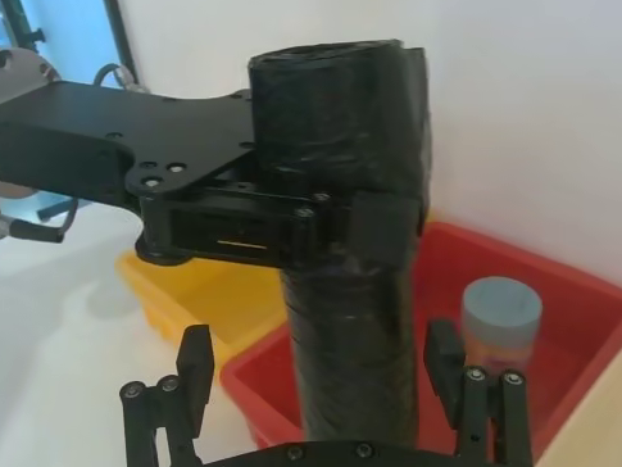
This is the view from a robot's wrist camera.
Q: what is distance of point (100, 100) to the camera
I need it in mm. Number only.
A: 181
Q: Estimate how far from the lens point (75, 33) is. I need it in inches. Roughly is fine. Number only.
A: 46
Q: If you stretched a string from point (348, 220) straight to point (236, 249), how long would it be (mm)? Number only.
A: 32
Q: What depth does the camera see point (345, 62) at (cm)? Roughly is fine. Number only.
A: 13
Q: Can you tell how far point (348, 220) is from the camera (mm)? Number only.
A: 138
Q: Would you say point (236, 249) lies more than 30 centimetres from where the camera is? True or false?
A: false
